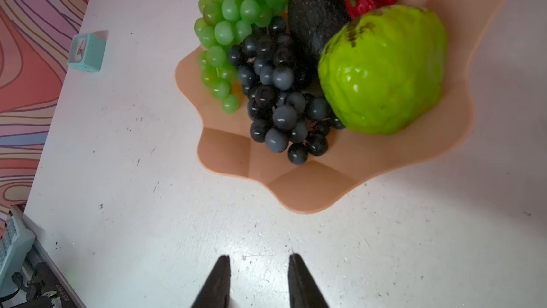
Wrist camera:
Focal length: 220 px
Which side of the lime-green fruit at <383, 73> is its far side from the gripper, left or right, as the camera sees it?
right
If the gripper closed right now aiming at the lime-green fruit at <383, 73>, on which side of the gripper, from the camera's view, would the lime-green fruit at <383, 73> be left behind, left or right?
right
